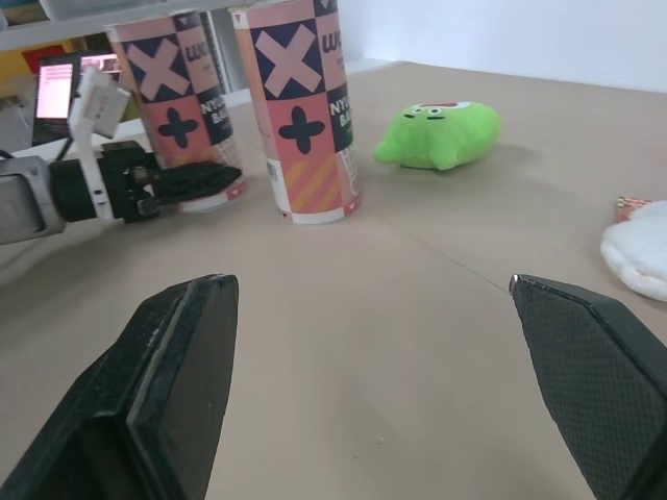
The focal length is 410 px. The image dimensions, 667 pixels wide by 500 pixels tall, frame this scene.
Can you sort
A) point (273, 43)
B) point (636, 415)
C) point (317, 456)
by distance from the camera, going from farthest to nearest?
1. point (273, 43)
2. point (317, 456)
3. point (636, 415)

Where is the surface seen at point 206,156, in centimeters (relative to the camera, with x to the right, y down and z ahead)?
(-10.5, -7.7, 33.4)

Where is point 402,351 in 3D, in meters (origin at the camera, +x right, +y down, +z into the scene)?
(0.033, 0.050, 0.203)

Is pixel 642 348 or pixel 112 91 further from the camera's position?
pixel 112 91

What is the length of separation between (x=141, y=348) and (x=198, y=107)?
0.294 metres

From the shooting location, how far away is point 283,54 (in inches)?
9.83

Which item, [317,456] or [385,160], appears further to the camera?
[385,160]

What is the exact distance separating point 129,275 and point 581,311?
0.983 feet

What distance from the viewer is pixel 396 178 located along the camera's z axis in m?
0.370

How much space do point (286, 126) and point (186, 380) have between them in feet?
0.772

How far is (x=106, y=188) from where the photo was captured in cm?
31.2

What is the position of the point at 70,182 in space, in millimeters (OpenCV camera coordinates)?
(-201, -51, 307)

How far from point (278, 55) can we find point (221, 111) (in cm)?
10.3

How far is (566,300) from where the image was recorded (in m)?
0.079

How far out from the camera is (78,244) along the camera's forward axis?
1.139ft

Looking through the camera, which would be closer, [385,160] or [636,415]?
[636,415]

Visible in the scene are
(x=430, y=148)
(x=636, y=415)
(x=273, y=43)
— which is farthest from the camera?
(x=430, y=148)

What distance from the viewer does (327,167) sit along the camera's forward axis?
295 millimetres

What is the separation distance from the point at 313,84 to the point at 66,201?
0.208m

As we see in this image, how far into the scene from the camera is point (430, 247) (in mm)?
281

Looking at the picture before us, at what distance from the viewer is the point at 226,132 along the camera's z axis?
0.343m

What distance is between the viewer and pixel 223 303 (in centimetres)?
8.7

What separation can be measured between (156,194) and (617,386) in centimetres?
33.0
